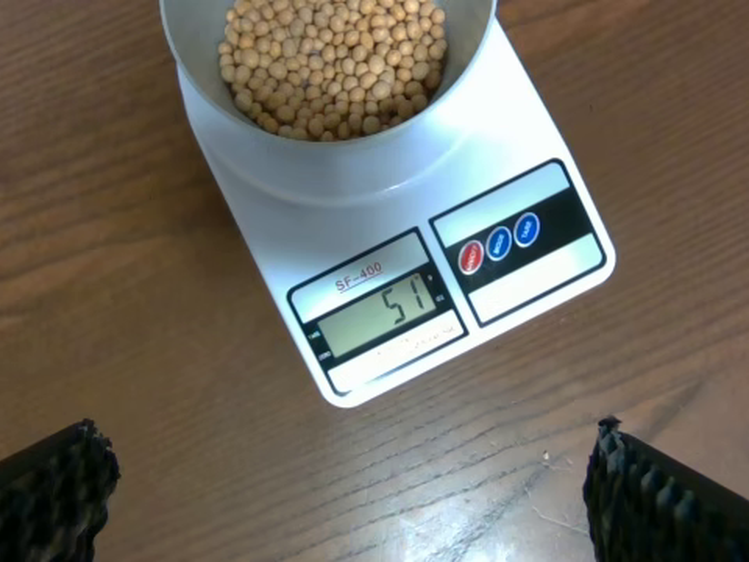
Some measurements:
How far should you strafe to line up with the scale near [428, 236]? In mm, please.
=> right by 34mm
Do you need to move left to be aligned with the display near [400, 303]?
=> no
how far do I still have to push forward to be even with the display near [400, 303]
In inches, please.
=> 5.3in
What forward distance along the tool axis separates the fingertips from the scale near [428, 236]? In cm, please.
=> 14.6cm
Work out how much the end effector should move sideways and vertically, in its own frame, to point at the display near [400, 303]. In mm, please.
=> right by 21mm / down by 39mm
